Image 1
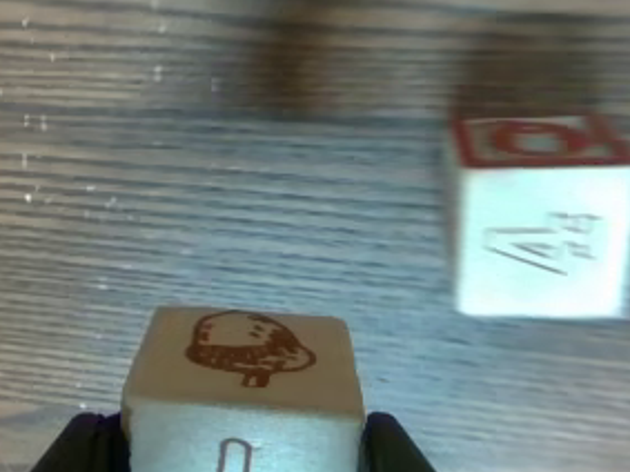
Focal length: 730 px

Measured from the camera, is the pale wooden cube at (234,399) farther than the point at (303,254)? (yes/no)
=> no
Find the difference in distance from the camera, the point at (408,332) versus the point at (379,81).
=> The point at (408,332) is 2.7 cm farther back.
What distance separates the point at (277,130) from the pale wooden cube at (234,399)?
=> Best guess: 8.2 cm.
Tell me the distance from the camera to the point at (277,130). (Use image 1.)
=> About 15.9 cm from the camera.
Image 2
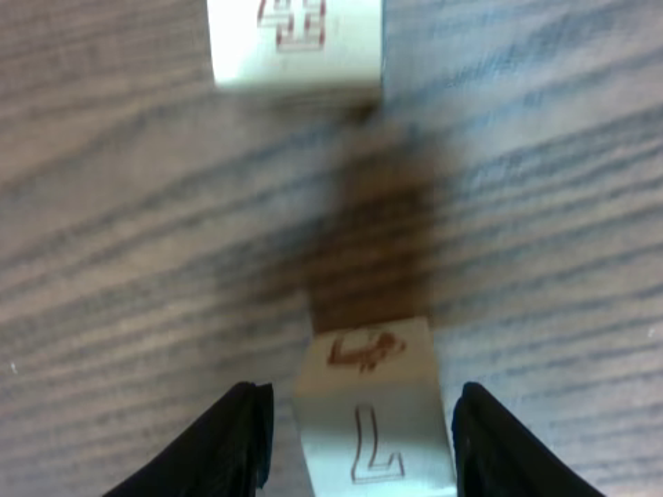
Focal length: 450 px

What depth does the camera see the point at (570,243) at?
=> Roughly 10.8 cm from the viewpoint.
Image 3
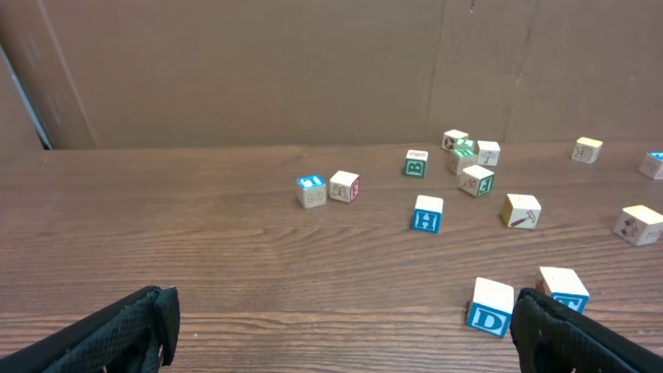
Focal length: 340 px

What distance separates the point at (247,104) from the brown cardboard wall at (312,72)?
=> Just about 13.3 cm.
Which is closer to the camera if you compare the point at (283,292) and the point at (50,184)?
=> The point at (283,292) is nearer the lens.
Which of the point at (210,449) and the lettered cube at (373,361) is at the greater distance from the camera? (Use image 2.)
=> The lettered cube at (373,361) is deeper.
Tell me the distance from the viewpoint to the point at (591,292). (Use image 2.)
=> I'd say 11.0 cm.
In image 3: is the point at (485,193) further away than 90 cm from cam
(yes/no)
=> no
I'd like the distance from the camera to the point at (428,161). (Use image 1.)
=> Close to 16.0 cm.
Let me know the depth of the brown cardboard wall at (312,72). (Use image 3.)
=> It's about 56.9 cm away.
